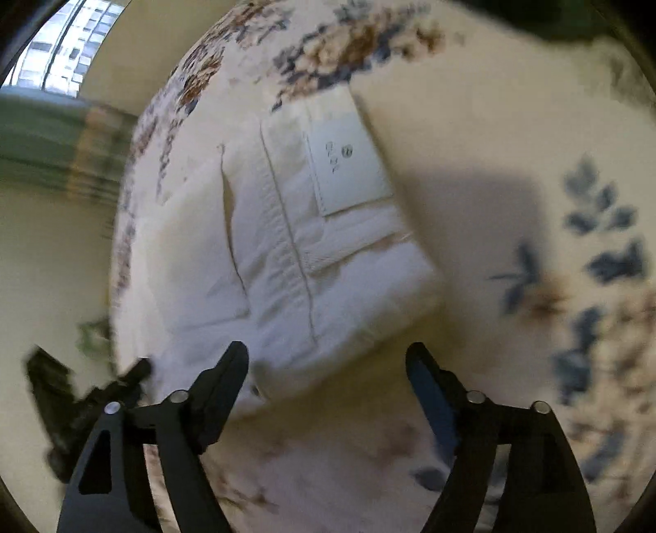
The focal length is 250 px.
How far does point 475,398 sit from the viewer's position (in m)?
0.066

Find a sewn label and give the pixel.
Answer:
(349,164)

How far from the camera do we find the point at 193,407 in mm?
66

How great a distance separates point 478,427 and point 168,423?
0.298 feet

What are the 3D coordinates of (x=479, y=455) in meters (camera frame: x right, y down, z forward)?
(0.038, 0.044, 0.043)

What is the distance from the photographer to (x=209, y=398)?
7.4 cm

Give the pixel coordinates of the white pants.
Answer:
(295, 246)

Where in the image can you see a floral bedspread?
(513, 123)

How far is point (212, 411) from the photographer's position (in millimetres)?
73

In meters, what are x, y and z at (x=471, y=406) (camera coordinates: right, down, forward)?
(0.046, 0.041, 0.064)

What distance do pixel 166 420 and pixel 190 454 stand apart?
0.018 m

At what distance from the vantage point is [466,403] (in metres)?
0.065

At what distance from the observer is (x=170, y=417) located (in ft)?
0.188

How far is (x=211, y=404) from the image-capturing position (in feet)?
0.242

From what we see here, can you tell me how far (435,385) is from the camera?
0.080m
